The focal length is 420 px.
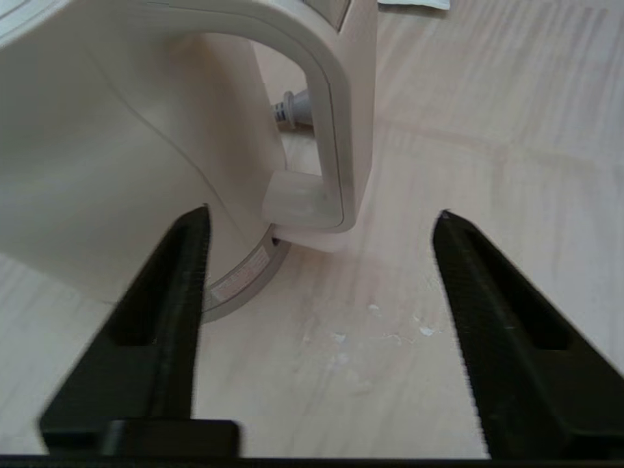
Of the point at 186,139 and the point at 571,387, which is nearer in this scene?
the point at 571,387

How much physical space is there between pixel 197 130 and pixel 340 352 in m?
0.151

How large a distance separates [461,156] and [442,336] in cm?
11.9

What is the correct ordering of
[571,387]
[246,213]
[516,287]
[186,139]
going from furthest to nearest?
[246,213] > [186,139] > [516,287] > [571,387]

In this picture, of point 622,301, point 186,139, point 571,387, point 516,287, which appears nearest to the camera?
point 571,387

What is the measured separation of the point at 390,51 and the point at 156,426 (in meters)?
0.312

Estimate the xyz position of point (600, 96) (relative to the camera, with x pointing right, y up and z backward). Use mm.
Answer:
(190, 91, -280)

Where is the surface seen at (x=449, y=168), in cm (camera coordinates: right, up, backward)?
(9.0, 4.3, -27.9)

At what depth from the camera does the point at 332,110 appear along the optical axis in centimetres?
13.3

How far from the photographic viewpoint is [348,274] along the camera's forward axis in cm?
25.9

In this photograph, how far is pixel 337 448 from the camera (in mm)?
223

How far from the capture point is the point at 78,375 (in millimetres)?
66

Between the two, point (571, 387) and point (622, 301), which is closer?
point (571, 387)

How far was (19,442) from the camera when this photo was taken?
0.754 ft

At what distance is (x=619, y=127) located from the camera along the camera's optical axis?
0.891 feet

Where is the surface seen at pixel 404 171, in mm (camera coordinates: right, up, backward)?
(61, 42, -281)

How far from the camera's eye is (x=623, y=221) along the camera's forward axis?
25.9cm

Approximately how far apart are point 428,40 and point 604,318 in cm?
21.9

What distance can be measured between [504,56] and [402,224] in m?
0.147

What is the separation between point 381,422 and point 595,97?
249mm

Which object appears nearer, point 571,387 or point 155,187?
point 571,387

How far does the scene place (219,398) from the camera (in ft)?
0.773

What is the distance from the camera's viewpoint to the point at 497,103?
289mm
